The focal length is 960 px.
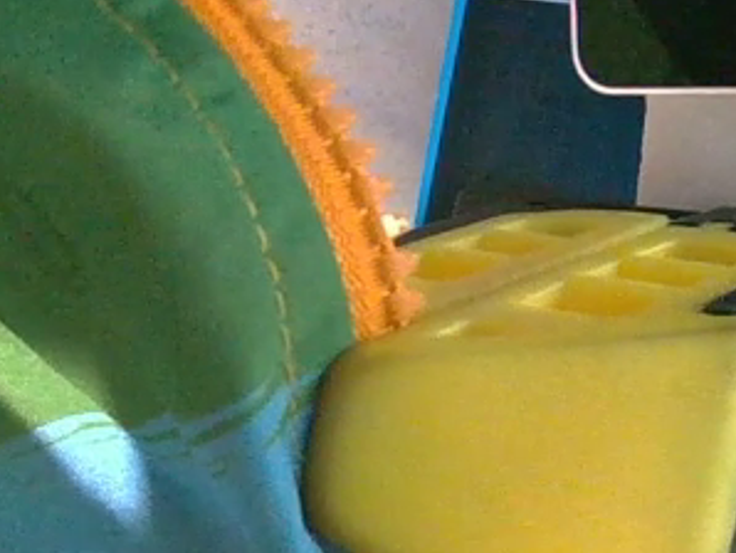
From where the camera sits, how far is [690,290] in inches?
3.77

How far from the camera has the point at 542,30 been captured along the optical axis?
2.508 feet

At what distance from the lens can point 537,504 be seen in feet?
0.260

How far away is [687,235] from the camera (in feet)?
0.384

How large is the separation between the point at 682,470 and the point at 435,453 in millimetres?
20

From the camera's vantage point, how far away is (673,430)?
3.11 inches

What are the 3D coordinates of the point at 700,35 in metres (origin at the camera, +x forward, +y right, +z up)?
(0.143, 0.048, 0.035)

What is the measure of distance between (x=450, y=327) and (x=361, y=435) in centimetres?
1.3

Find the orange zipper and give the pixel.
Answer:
(253, 28)

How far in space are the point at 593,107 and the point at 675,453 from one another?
70.7 centimetres

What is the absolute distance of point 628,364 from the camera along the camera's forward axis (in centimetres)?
7.9

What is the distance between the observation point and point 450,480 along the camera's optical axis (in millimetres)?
80

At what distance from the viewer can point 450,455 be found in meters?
0.080

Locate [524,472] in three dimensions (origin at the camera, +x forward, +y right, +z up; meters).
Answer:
(0.079, 0.013, -0.016)

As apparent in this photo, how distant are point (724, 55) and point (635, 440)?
0.082 metres
